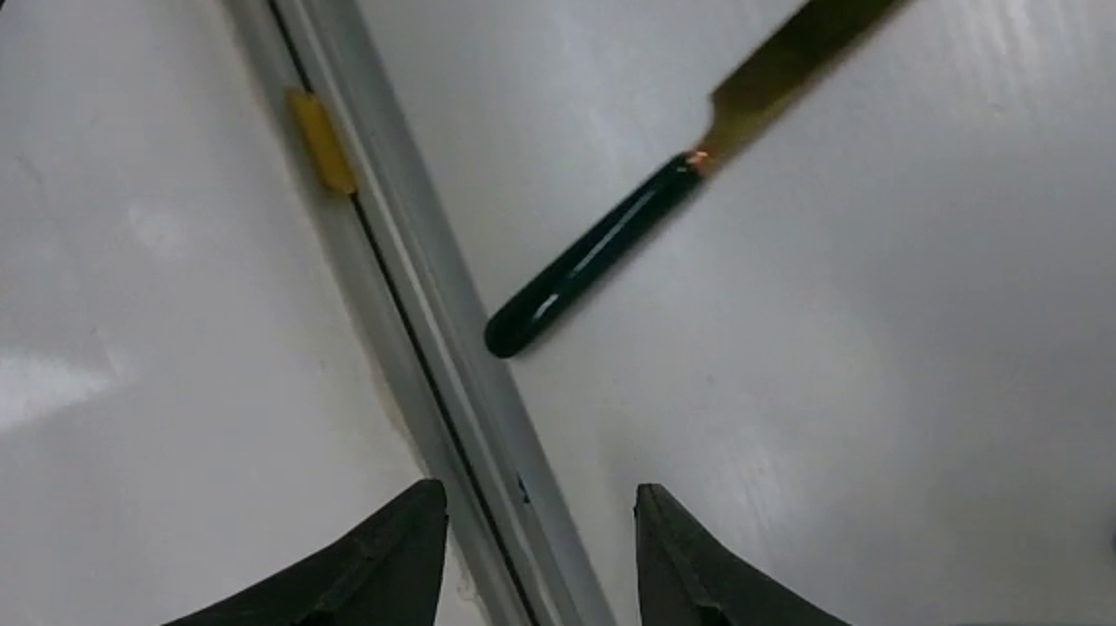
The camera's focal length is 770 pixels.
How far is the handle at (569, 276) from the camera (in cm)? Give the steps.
True span ≈ 7.9 cm
Edge pixels: (490, 350), (692, 162)
Span in pixels = √((692 − 490)² + (350 − 162)²) = 276 px
Distance from the camera = focal length × true span / span in pixels = 770 × 7.9 / 276 = 22.0 cm
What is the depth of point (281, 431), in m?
0.29
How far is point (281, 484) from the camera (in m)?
0.30
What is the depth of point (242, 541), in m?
0.33
